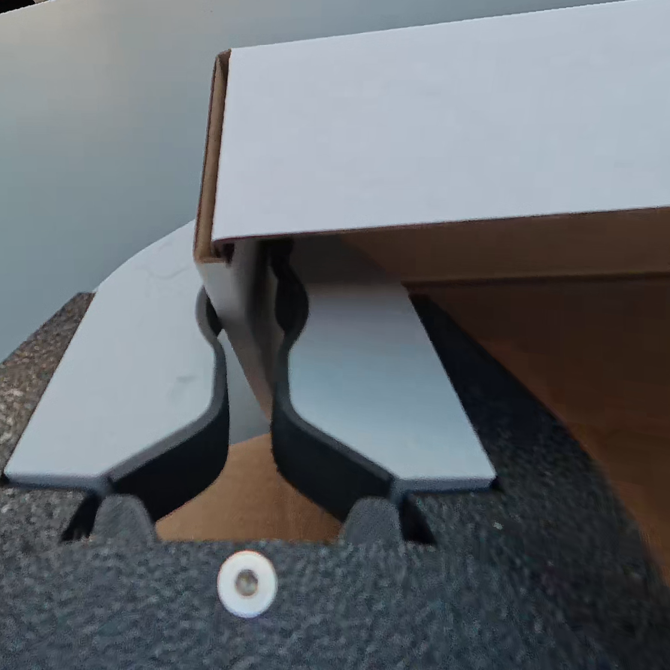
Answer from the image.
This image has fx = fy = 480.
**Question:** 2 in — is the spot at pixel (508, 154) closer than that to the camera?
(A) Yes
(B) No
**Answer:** (B)

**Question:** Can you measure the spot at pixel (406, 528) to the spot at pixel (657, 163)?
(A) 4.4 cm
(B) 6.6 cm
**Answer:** (B)

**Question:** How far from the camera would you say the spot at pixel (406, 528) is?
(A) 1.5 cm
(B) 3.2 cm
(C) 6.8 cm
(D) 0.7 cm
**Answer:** (C)

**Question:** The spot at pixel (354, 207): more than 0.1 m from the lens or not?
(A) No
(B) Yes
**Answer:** (A)

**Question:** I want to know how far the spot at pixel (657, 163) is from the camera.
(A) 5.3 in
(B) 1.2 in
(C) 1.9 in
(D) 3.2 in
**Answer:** (D)

